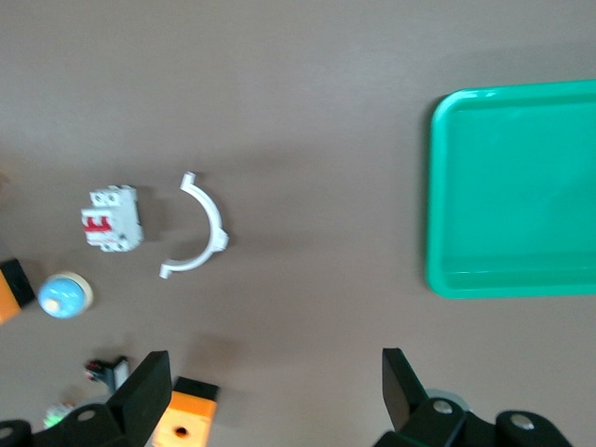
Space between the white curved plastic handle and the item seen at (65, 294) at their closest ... 11.4 cm
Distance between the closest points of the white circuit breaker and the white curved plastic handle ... 3.7 cm
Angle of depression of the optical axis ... 73 deg
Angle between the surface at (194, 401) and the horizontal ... 85 deg
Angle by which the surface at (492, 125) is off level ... 0 deg
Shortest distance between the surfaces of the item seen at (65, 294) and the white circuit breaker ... 8.6 cm
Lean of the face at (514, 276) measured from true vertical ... 33 deg
